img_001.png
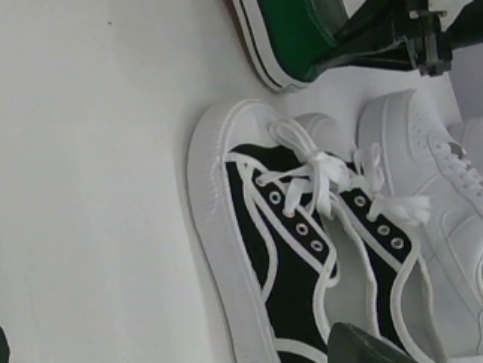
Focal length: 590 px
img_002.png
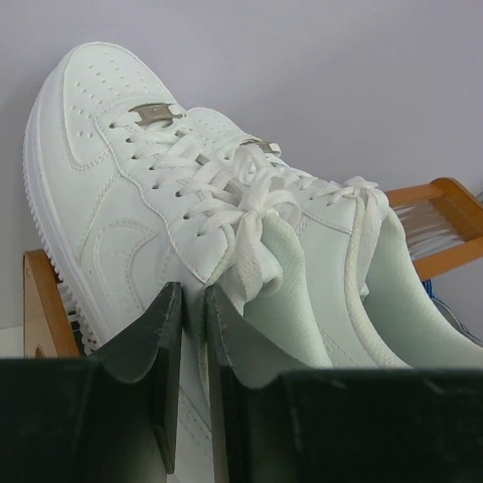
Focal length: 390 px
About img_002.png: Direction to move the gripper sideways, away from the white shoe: right.
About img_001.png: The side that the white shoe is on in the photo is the right.
